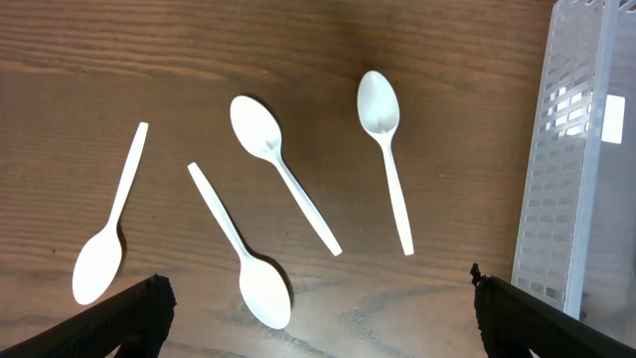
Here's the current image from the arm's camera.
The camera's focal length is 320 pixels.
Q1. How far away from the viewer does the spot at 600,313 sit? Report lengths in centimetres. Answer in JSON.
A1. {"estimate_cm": 28.3}

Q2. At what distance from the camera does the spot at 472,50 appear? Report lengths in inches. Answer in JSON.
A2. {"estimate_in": 12.3}

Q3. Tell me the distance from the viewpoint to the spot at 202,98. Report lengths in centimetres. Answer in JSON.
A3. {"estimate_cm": 31.2}

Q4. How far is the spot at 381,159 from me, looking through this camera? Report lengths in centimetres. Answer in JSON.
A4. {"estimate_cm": 30.2}

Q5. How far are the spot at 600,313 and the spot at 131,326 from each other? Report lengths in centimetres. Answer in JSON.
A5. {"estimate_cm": 36.8}

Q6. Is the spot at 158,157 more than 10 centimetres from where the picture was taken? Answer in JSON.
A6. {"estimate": true}

